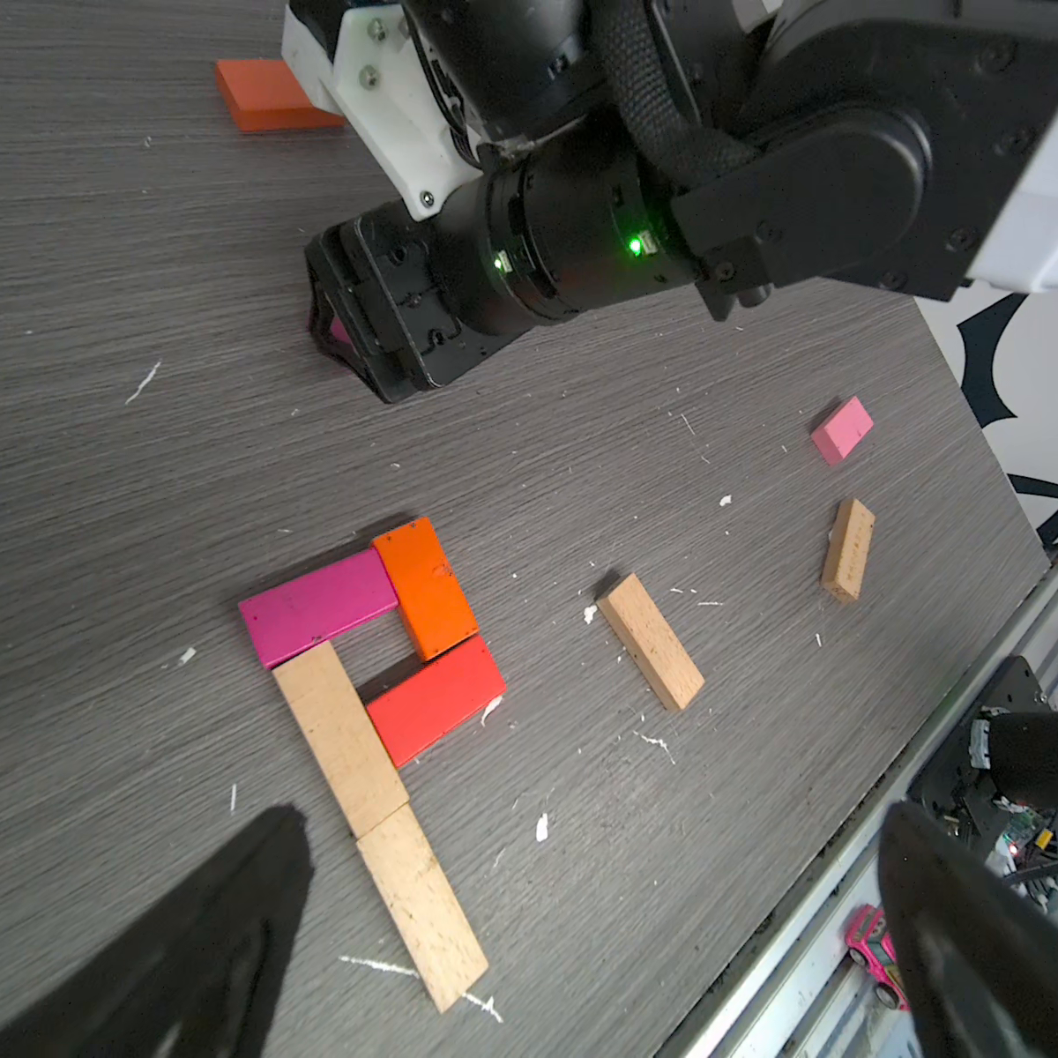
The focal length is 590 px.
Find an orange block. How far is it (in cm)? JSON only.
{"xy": [426, 587], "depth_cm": 28.6}
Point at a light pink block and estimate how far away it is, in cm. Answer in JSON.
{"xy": [842, 428], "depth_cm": 48.6}
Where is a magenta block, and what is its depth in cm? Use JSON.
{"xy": [322, 606], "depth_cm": 26.1}
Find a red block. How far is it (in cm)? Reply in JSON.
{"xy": [436, 701], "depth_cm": 27.4}
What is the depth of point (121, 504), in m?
0.25
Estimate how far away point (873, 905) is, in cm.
37.4
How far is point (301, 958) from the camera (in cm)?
23.5
